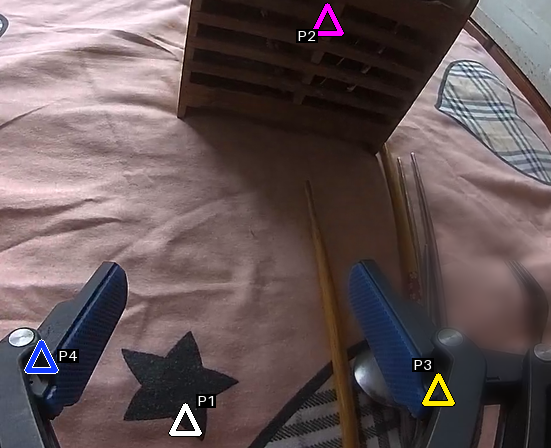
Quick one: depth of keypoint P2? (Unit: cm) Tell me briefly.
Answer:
Looks like 15.7cm.
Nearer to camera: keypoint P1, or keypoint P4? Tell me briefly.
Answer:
Keypoint P4, I think.
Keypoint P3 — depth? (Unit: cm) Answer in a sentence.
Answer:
Its depth is about 7.1cm.
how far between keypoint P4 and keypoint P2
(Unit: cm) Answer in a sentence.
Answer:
The distance is about 17.9cm.
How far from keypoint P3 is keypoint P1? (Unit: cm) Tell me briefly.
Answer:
Looks like 9.7cm.
